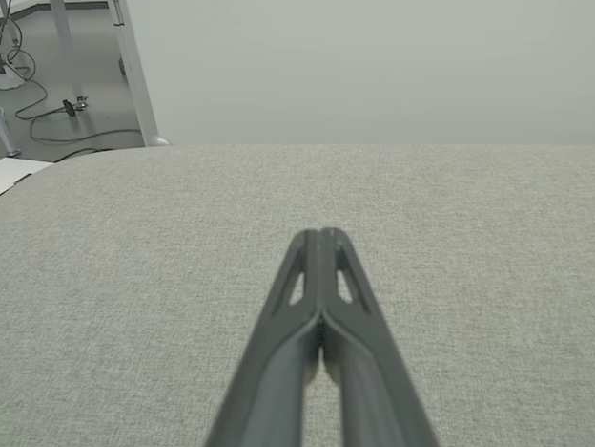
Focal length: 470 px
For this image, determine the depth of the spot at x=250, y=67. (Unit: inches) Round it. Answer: Roughly 26 in
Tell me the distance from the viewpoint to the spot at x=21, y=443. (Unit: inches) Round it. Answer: Roughly 9 in
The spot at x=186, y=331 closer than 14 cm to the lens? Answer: No
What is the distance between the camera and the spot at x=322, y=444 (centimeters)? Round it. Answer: Roughly 21 cm
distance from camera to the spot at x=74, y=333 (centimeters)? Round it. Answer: Roughly 28 cm
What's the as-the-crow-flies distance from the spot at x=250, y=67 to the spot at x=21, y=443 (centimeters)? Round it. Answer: Roughly 56 cm
